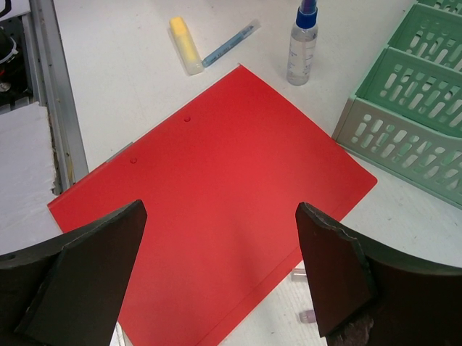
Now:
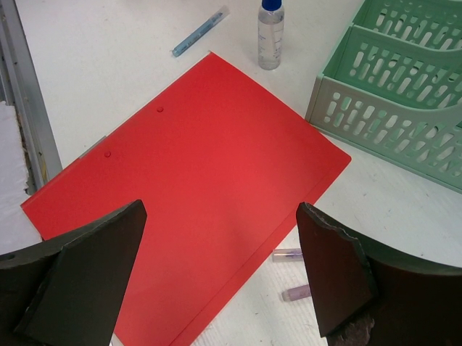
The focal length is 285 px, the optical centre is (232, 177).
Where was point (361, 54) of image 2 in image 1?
[394, 75]
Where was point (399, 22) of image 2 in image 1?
[434, 44]
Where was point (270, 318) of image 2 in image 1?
[286, 338]
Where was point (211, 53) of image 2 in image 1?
[240, 65]
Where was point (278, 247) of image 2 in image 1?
[297, 267]
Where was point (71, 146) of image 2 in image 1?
[98, 150]
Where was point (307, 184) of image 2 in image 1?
[331, 204]
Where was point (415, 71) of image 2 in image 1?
[450, 96]
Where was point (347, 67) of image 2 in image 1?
[378, 88]
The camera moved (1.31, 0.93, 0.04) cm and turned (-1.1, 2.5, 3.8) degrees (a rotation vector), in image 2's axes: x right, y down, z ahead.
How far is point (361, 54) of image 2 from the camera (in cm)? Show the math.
Match in image 1: (394, 75)
Lens distortion: small
With the camera's turn undone = (394, 75) rotated by (1.1, -2.5, -3.8) degrees = (372, 61)
Disparity in x = 372 − 361 = 11 px
Pixels from centre = 372 − 232 = 140 px
Depth = (focal length × move right − pixels from centre × move ahead) / disparity = (285 × 1.31 − 140 × 0.04) / 11 = (373.35 − 5.6) / 11 = 367.75 / 11 = 33.4 cm
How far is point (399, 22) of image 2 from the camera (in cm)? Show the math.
Match in image 1: (434, 44)
Lens distortion: small
With the camera's turn undone = (434, 44) rotated by (1.1, -2.5, -3.8) degrees = (409, 29)
Disparity in x = 409 − 399 = 10 px
Pixels from centre = 409 − 232 = 177 px
Depth = (focal length × move right − pixels from centre × move ahead) / disparity = (285 × 1.31 − 177 × 0.04) / 10 = (373.35 − 7.08) / 10 = 366.27 / 10 = 36.6 cm
